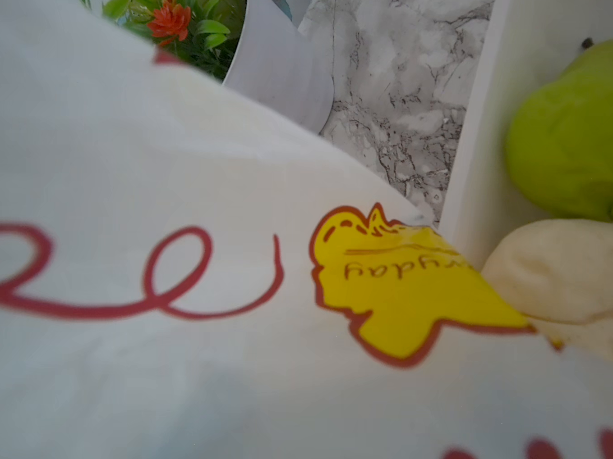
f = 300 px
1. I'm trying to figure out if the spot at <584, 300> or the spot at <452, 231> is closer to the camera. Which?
the spot at <584, 300>
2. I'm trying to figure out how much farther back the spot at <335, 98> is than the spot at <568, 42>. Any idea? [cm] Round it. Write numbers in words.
fifteen centimetres
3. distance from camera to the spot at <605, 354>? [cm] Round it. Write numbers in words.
nine centimetres
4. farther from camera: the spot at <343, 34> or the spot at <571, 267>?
the spot at <343, 34>
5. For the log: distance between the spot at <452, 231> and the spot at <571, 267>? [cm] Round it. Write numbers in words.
four centimetres
